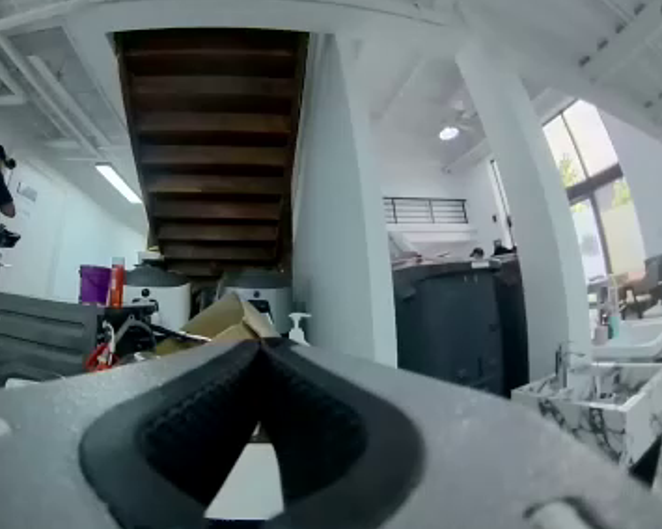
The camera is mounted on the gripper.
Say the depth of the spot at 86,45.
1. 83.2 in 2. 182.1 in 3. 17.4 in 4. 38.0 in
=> 4
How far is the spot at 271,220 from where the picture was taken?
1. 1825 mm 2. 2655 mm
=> 2
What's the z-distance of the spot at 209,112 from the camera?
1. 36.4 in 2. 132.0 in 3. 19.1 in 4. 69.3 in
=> 4
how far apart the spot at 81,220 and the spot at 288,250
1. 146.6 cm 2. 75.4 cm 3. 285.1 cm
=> 3
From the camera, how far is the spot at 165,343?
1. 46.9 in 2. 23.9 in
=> 1
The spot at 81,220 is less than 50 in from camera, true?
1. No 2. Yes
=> 1
